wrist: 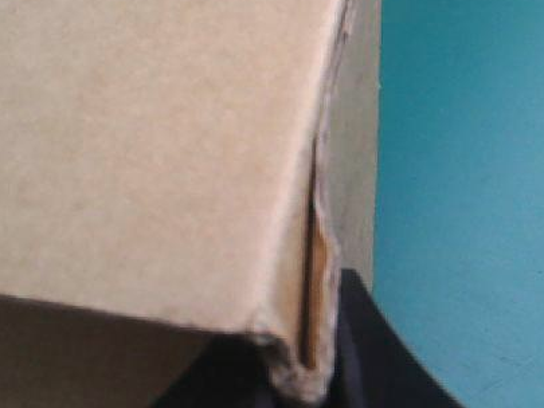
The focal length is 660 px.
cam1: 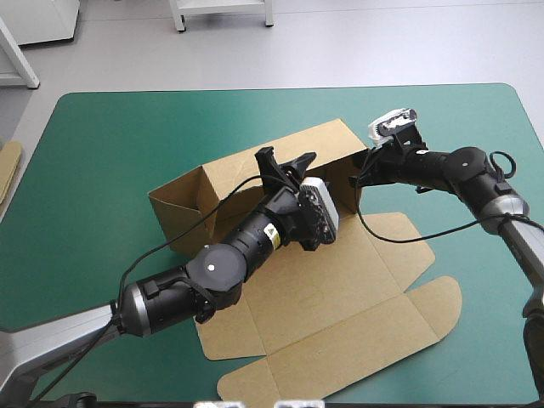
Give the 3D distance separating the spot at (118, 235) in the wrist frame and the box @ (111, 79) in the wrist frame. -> 28 mm
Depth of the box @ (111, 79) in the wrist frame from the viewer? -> 106 mm
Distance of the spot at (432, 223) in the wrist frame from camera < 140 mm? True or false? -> false
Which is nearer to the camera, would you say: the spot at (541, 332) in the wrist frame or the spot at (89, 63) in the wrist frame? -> the spot at (89, 63) in the wrist frame
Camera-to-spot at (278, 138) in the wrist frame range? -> 98 mm
